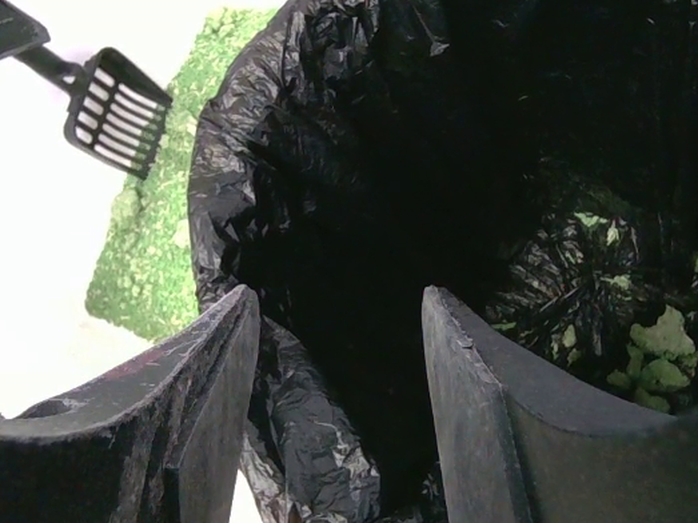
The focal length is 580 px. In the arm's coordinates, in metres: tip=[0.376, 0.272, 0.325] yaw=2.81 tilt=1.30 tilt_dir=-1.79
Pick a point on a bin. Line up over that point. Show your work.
Bin: at (591, 27)
Going straight down, the gripper lands at: (506, 402)
Gap right in the image ≈ 0.080 m
Gap up in the image ≈ 0.134 m
Image right, in the arm's axes = (cos(yaw), sin(yaw)) = (cos(2.81), sin(2.81)) = (-0.946, 0.326)
Image up, in the arm's axes = (-sin(yaw), cos(yaw)) = (-0.326, -0.946)
Move = gap right × image right + gap up × image up = 0.080 × (-0.946, 0.326) + 0.134 × (-0.326, -0.946) = (-0.119, -0.101) m
New position = tip + move = (0.376, 0.272) + (-0.119, -0.101) = (0.257, 0.171) m
Length of the move = √((-0.119)² + (-0.101)²) = 0.156 m
Lined up already (within 0.02 m)? 0.156 ≥ 0.02, so no
